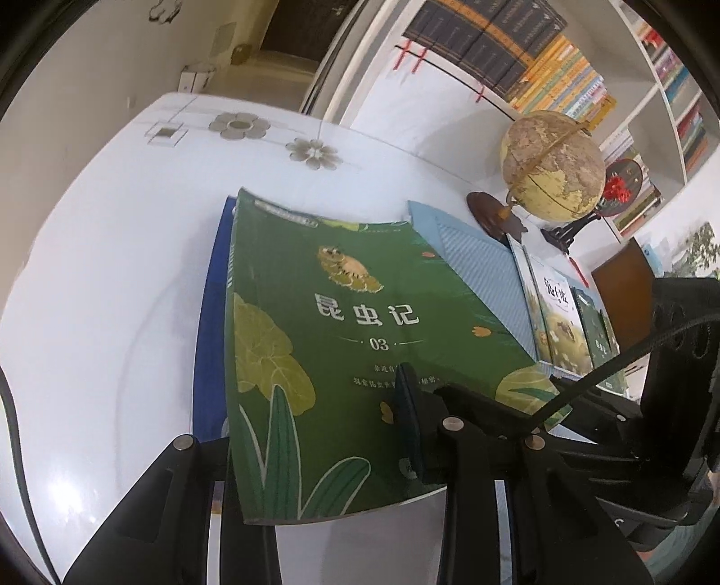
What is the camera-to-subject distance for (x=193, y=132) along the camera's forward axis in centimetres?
24.9

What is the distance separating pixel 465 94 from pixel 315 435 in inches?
18.90

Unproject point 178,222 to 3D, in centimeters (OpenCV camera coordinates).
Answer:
(-15.1, -6.5, 19.1)

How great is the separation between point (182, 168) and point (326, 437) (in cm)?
28.0

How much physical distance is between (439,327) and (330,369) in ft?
0.26

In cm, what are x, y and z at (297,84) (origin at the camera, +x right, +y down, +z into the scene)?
(-61.6, -220.2, 214.4)

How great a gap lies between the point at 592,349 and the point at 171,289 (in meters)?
0.62

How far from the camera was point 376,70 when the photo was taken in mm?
299

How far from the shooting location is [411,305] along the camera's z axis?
17.8 centimetres

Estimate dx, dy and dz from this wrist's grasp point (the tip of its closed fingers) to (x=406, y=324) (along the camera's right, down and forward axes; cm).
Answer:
(2.9, -2.0, 3.4)

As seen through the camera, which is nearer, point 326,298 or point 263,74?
point 326,298

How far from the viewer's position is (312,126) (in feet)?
1.15

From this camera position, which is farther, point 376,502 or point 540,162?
point 540,162

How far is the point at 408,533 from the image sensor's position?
14.5 cm

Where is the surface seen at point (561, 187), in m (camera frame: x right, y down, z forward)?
(0.275, -0.151, 0.274)

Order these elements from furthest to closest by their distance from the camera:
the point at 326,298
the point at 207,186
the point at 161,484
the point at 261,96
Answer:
the point at 261,96 → the point at 207,186 → the point at 326,298 → the point at 161,484

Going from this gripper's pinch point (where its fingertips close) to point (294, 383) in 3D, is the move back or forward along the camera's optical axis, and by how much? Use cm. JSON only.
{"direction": "back", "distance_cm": 2.5}

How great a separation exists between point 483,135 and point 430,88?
134 millimetres

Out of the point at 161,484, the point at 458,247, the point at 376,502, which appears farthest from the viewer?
the point at 458,247

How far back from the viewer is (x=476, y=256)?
0.33 metres

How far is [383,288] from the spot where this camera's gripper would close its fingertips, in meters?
0.07

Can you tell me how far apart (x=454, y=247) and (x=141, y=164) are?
372 mm

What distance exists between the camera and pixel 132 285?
0.15 m

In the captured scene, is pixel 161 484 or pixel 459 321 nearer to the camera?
pixel 161 484

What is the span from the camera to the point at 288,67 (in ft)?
7.76

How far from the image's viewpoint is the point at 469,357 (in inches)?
6.04

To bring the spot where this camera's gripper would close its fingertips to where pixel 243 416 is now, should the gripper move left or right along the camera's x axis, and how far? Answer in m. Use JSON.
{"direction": "left", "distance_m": 0.038}
